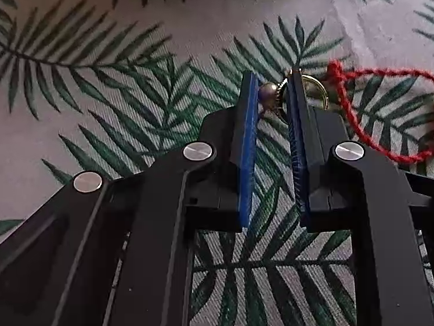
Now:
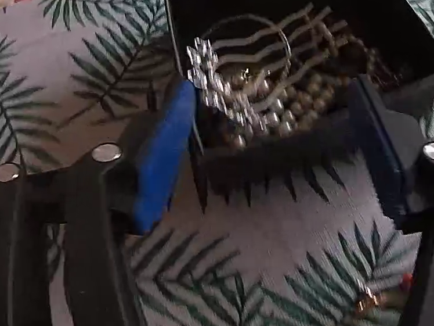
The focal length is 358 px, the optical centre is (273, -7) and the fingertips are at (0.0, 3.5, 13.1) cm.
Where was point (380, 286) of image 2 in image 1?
[306, 73]
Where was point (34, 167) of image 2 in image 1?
out of view
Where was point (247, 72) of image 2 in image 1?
out of view
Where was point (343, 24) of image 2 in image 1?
out of view
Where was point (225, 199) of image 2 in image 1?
out of view
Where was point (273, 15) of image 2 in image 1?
out of view
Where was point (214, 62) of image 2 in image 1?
out of view
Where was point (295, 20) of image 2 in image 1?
out of view
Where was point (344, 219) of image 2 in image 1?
[269, 13]
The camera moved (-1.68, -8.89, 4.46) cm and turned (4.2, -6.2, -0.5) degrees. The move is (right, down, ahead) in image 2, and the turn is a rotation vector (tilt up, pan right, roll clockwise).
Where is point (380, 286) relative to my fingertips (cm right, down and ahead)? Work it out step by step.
Match in image 1: (306, 73)
Lens distortion: too large to triangulate
Estimated depth: about 12.4 cm
Right of the camera: about 5.2 cm
Down from the camera: about 14.2 cm
From the fingertips = (right, down, depth) - fingertips = (5.2, 14.2, 12.4) - (0.0, 3.5, 13.1) = (5.2, 10.7, -0.7) cm
Would closing now pinch that exact spot? no
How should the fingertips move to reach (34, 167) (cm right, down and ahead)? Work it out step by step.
Match in image 1: out of view, so can't triangulate
Estimated depth: about 15.7 cm
Right of the camera: about -14.0 cm
Down from the camera: about 10.2 cm
From the fingertips = (right, down, depth) - fingertips = (-14.0, 10.2, 15.7) - (0.0, 3.5, 13.1) = (-14.0, 6.7, 2.6) cm
Would closing now pinch that exact spot? no
